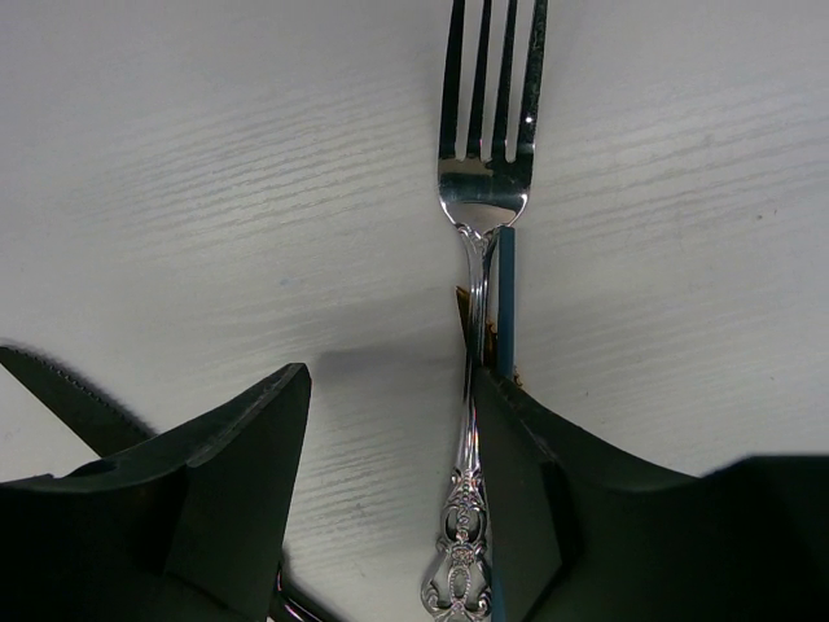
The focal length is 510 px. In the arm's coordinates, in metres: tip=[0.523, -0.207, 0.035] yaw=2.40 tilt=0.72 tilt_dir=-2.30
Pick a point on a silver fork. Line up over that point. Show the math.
Silver fork: at (485, 193)
Spot straight below the gripper: (391, 371)
Gap right in the image ~ 0.026 m
Gap up in the image ~ 0.053 m
Image right, in the arm's axes = (cos(yaw), sin(yaw)) = (cos(2.40), sin(2.40)) = (-0.737, 0.675)
Image up, in the arm's axes = (-sin(yaw), cos(yaw)) = (-0.675, -0.737)
Move = gap right * image right + gap up * image up = 0.026 * (-0.737, 0.675) + 0.053 * (-0.675, -0.737) = (-0.055, -0.022) m
Target = tip + move = (0.523, -0.207) + (-0.055, -0.022) = (0.468, -0.229) m
Distance to move = sqrt((-0.055)**2 + (-0.022)**2) = 0.059 m
Already lined up (within 0.02 m)? 0.059 >= 0.02, so no
